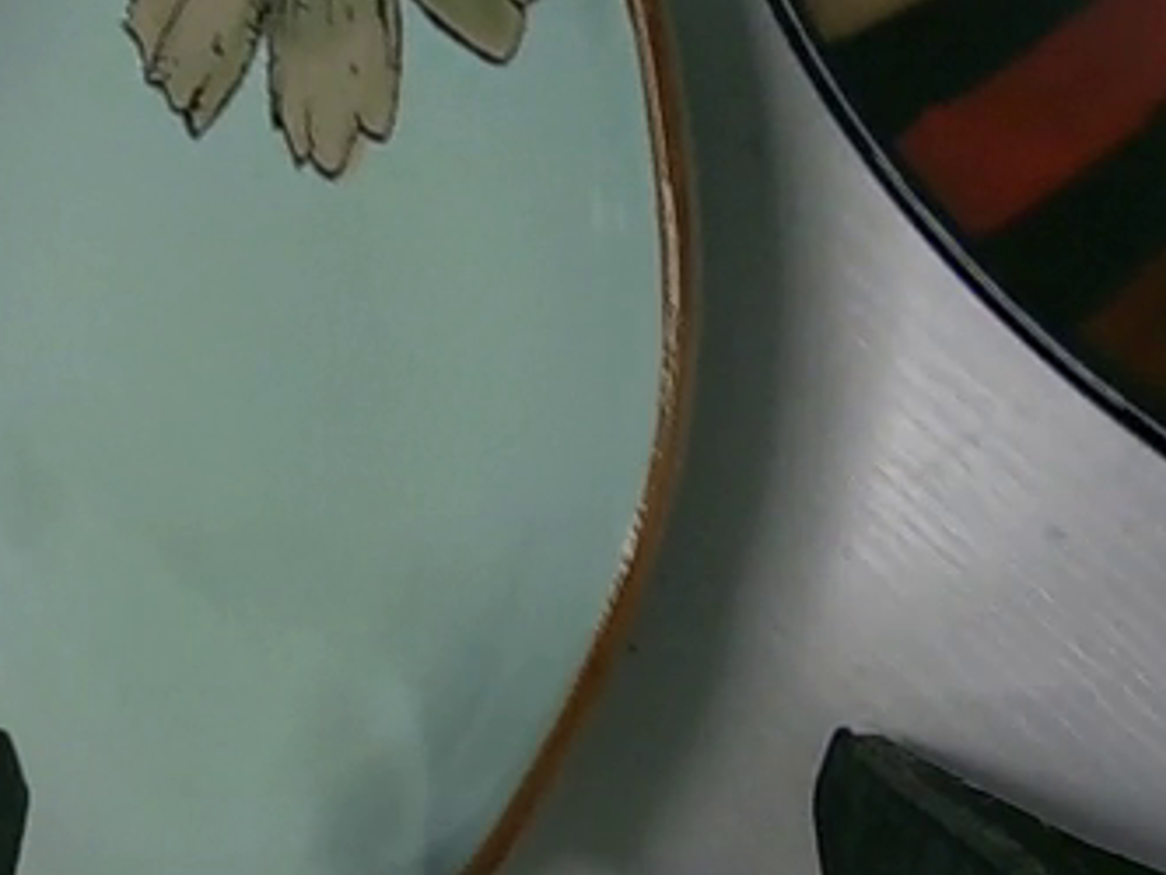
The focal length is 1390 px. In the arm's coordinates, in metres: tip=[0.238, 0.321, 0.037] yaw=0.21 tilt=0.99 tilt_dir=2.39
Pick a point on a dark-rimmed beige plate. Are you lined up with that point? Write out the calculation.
Dark-rimmed beige plate: pixel (1125, 85)
Spot straight below the gripper: (517, 732)
Error right in the picture ≈ 0.066 m
Error up in the picture ≈ 0.063 m
Picture right, in the arm's axes = (cos(yaw), sin(yaw)) = (cos(0.21), sin(0.21)) = (0.978, 0.208)
Picture up, in the arm's axes = (-sin(yaw), cos(yaw)) = (-0.208, 0.978)
Move = error right × picture right + error up × picture up = 0.066 × (0.978, 0.208) + 0.063 × (-0.208, 0.978) = (0.051, 0.075) m
Goal = tip + move = (0.238, 0.321) + (0.051, 0.075) = (0.289, 0.396) m
Distance to move = √(0.051² + 0.075²) = 0.091 m
Lined up (within 0.02 m)? 0.091 ≥ 0.02, so no
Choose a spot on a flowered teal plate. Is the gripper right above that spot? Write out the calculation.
Flowered teal plate: pixel (250, 365)
Spot straight below the gripper: (517, 732)
Error right in the picture ≈ -0.060 m
Error up in the picture ≈ 0.045 m
Picture right, in the arm's axes = (cos(yaw), sin(yaw)) = (cos(0.21), sin(0.21)) = (0.978, 0.208)
Picture up, in the arm's axes = (-sin(yaw), cos(yaw)) = (-0.208, 0.978)
Move = error right × picture right + error up × picture up = -0.060 × (0.978, 0.208) + 0.045 × (-0.208, 0.978) = (-0.068, 0.032) m
Goal = tip + move = (0.238, 0.321) + (-0.068, 0.032) = (0.170, 0.353) m
Distance to move = √((-0.068)² + 0.032²) = 0.075 m
Lined up (within 0.02 m)? 0.075 ≥ 0.02, so no
